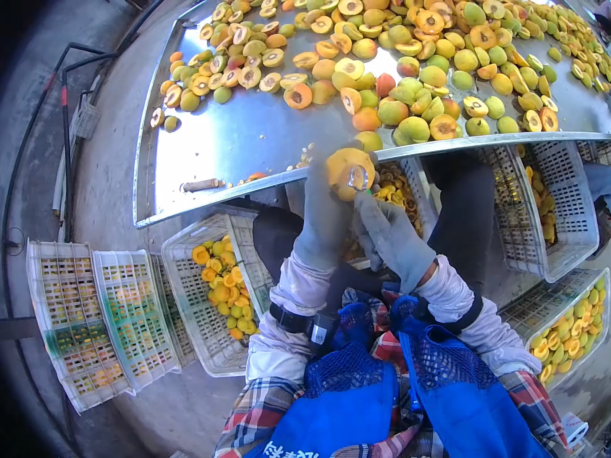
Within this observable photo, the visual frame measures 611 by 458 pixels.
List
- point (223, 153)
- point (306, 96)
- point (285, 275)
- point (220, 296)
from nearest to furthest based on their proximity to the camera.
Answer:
point (285, 275) < point (306, 96) < point (223, 153) < point (220, 296)

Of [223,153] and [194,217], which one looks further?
[194,217]

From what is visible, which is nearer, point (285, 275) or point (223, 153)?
point (285, 275)

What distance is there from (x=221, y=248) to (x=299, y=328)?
0.673 meters

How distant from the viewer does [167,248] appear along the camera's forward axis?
0.765 meters

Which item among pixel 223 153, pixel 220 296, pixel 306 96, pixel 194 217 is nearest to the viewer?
pixel 306 96

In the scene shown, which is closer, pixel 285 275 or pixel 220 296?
pixel 285 275

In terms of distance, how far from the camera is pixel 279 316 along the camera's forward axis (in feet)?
1.058

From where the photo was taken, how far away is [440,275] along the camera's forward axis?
9.69 inches

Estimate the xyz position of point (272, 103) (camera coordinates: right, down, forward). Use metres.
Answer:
(-0.089, -0.309, 0.517)

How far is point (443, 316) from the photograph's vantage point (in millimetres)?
256

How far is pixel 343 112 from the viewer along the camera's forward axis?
1.518 feet

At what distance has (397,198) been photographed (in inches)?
25.56

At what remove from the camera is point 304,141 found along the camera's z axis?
489 millimetres

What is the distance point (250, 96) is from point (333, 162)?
1.382ft

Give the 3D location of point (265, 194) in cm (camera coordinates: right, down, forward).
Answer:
(-17.1, -14.3, 96.8)

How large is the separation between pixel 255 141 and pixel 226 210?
1.764ft

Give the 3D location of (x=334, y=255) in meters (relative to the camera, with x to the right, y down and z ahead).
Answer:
(0.038, 0.035, 0.305)

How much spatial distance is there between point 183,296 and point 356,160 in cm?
77.9

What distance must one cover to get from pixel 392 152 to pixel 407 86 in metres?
0.170

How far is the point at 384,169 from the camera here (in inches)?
28.16

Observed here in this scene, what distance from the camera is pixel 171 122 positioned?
0.599m

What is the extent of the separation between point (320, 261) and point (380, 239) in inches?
3.25
